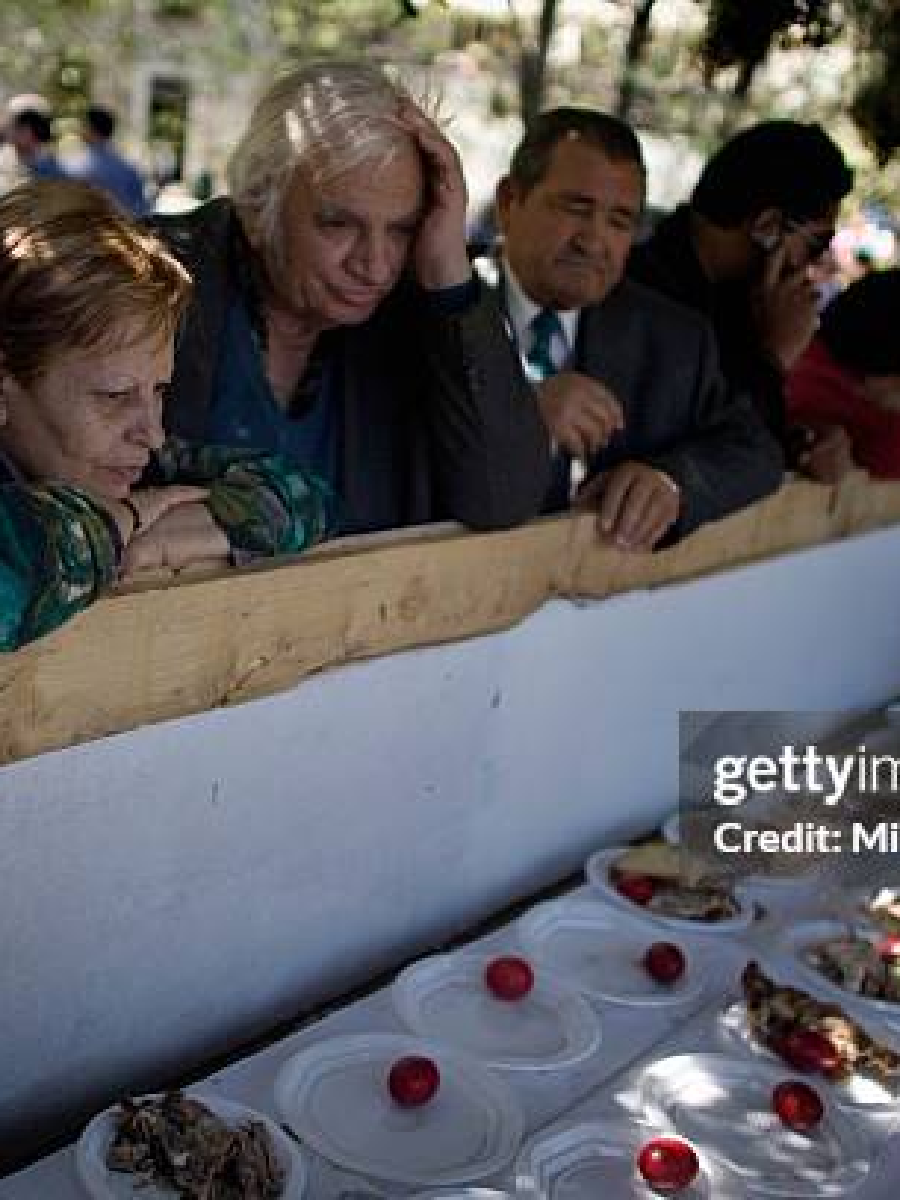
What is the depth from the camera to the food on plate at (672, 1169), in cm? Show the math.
Edge pixels: (636, 1166), (700, 1166)
Real span parallel to the image plane ≈ 7.0 cm
Span in the image = 700 - 636 = 64 px
Focal length ≈ 1370 px
Depth = focal length · real span / span in the image = 1370 · 7.0 / 64 = 149.8 cm
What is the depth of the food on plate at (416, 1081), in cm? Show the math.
Edge pixels: (385, 1081), (441, 1081)
Real span parallel to the image plane ≈ 6.2 cm
Span in the image = 441 - 385 = 56 px
Depth = focal length · real span / span in the image = 1370 · 6.2 / 56 = 151.7 cm
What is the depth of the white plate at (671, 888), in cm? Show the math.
Edge pixels: (596, 852), (747, 927)
Real span parallel to the image plane ≈ 26.1 cm
Span in the image = √((747 - 596)² + (927 - 852)²) = 169 px
Depth = focal length · real span / span in the image = 1370 · 26.1 / 169 = 211.6 cm
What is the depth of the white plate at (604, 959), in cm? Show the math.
Edge pixels: (519, 919), (703, 992)
Real span parallel to the image plane ≈ 28.6 cm
Span in the image = √((703 - 519)² + (992 - 919)²) = 198 px
Depth = focal length · real span / span in the image = 1370 · 28.6 / 198 = 197.9 cm
